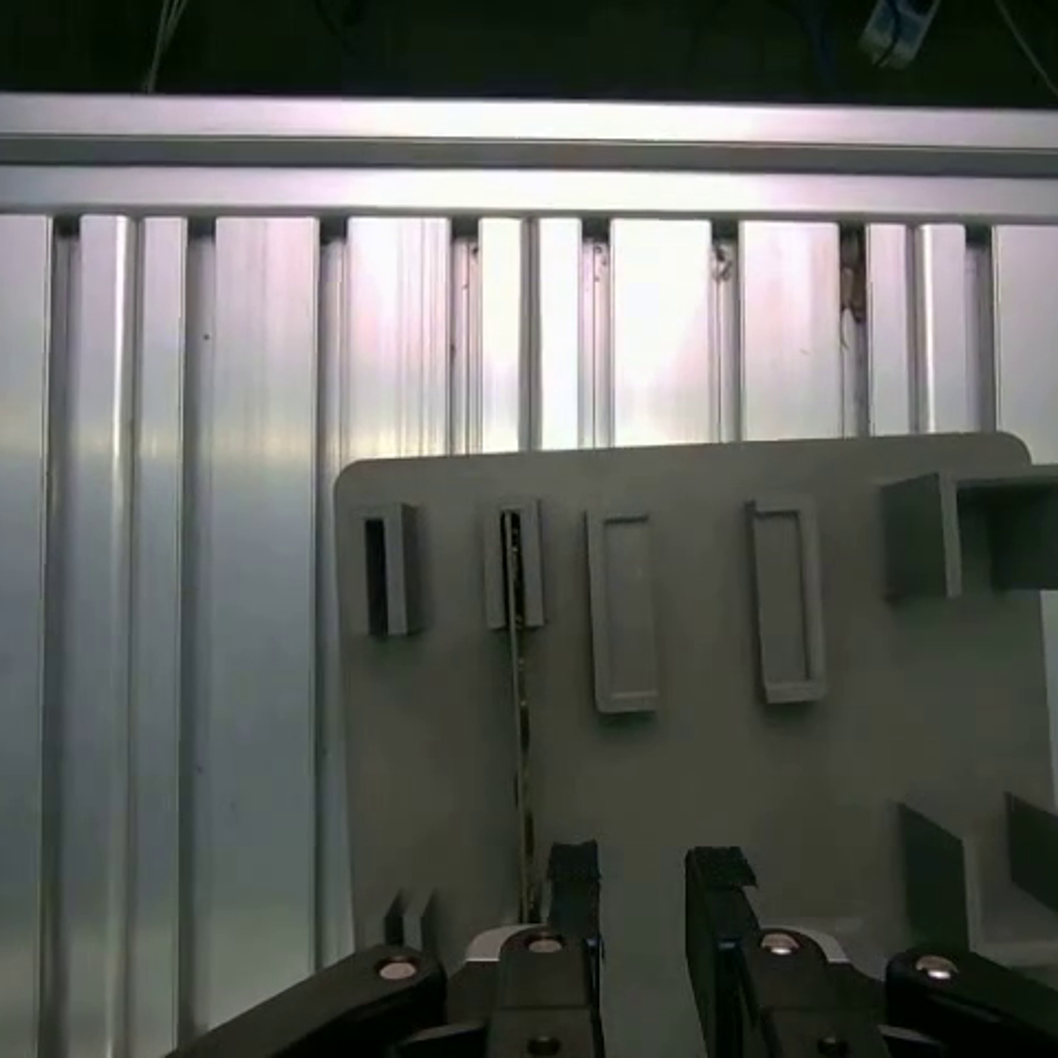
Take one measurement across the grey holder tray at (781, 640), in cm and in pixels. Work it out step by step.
Physical span ≈ 20.5 cm
Edges: (349, 766), (1047, 732)
Span in pixels = √((1047 - 349)² + (766 - 732)²) = 699 px
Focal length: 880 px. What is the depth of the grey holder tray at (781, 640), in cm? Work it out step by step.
Distance from the camera = focal length × physical span / span in pixels = 880 × 20.5 / 699 = 25.8 cm
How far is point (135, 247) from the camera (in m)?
0.263
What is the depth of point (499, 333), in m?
0.264
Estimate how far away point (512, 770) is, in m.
0.250
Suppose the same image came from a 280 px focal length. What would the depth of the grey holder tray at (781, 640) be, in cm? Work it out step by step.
Distance from the camera = focal length × physical span / span in pixels = 280 × 20.5 / 699 = 8.2 cm
